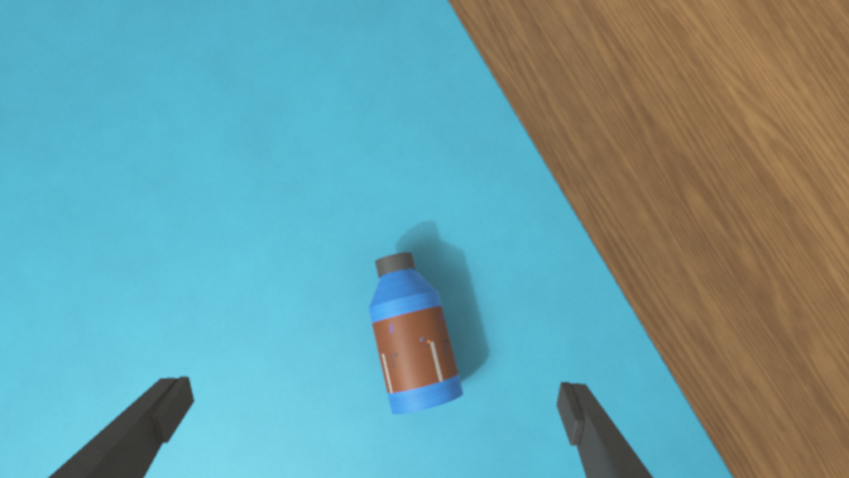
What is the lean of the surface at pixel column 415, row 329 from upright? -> 79°
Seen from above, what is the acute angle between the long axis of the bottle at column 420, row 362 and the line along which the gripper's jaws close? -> 75°
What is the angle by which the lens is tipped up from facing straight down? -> 11°
